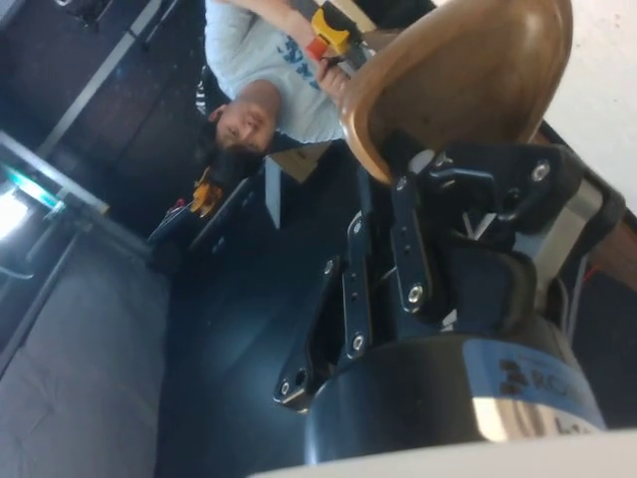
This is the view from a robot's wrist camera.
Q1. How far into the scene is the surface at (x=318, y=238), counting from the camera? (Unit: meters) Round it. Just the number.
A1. 3.11

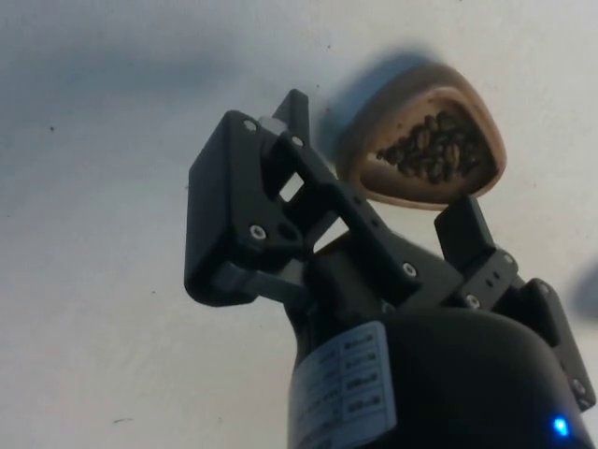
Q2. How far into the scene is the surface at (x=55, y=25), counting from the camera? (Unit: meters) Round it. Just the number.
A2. 0.23

